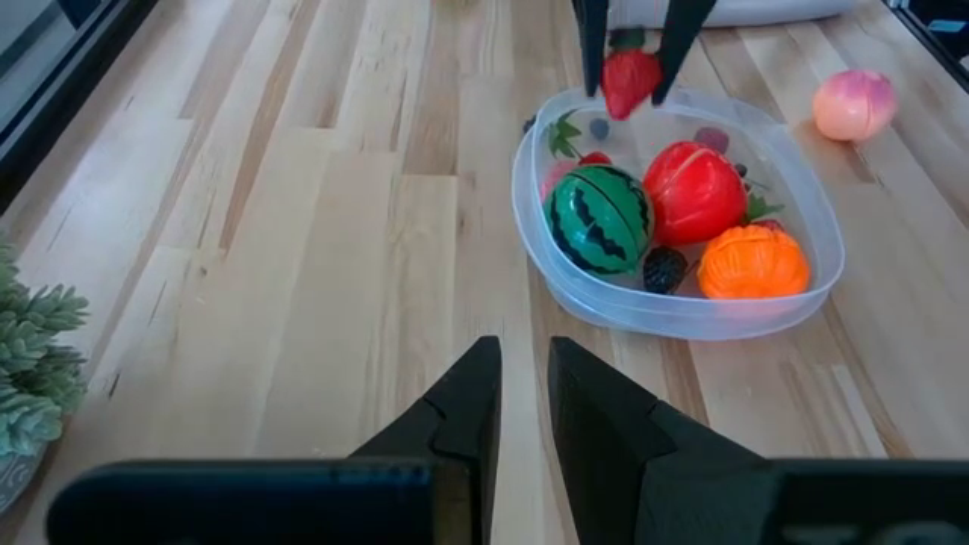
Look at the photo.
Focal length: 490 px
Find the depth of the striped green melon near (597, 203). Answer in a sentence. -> The striped green melon near (597, 203) is at a depth of 24.1 cm.
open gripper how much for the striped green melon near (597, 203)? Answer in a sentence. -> To fit around the striped green melon near (597, 203), the fingers should spread 5.4 cm.
